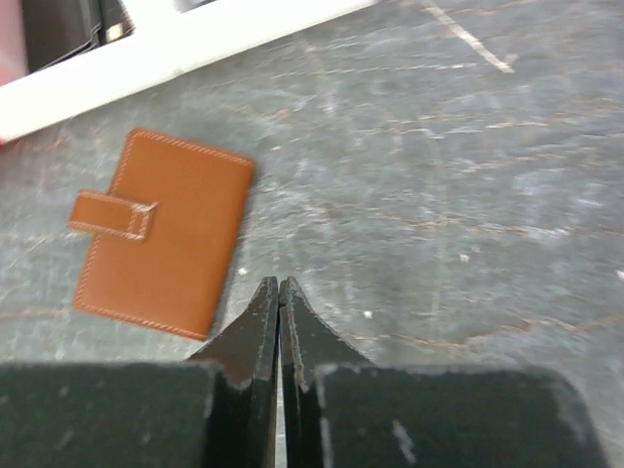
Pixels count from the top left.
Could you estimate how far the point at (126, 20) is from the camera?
288 millimetres
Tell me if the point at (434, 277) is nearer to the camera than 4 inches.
no
